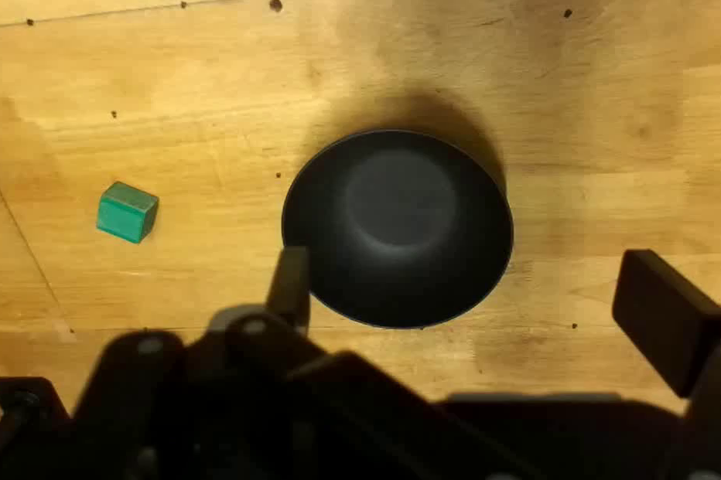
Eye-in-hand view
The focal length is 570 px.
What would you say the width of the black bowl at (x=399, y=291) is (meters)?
About 0.180 m across.
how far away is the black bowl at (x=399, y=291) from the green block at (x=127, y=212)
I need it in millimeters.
253 mm
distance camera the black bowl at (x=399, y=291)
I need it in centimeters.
Looks like 50.5 cm.
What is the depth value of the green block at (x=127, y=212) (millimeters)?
About 506 mm from the camera.
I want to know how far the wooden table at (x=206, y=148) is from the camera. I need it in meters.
The wooden table at (x=206, y=148) sits about 0.497 m away.
